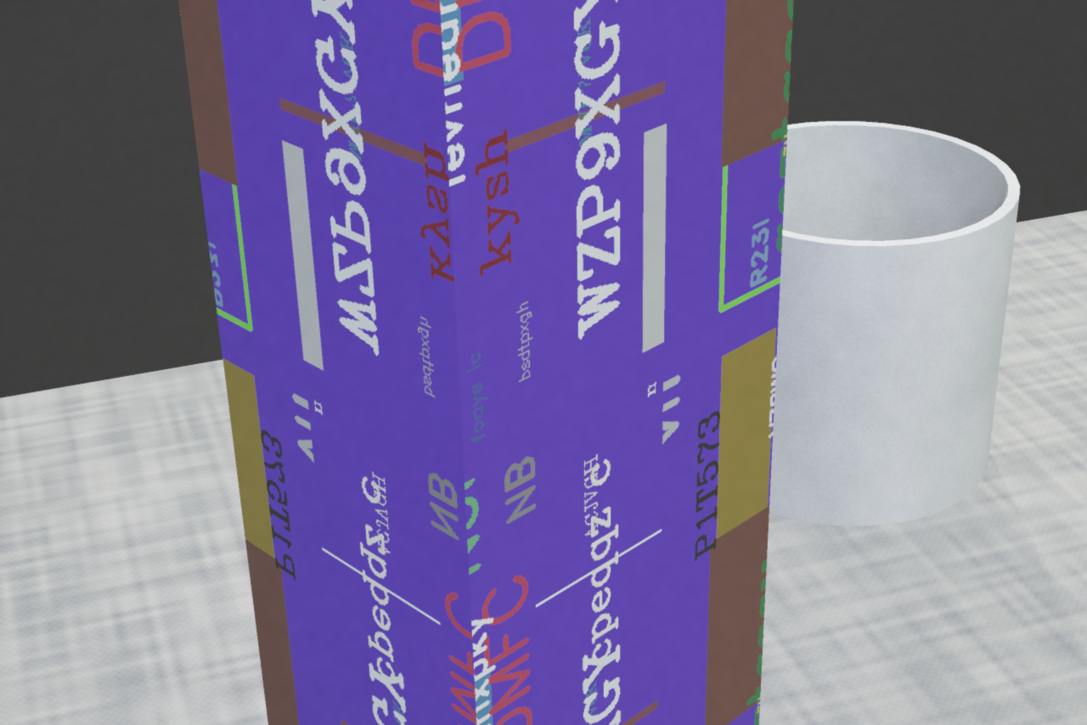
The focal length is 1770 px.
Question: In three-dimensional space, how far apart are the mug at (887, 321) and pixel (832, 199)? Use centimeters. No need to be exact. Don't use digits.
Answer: Eight centimetres

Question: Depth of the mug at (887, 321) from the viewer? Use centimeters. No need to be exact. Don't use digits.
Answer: Forty-five centimetres

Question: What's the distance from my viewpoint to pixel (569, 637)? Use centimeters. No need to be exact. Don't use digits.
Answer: Thirty-one centimetres

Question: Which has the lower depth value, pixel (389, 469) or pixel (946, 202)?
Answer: Pixel (389, 469)

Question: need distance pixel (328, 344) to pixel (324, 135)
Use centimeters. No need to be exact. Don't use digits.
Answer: Four centimetres

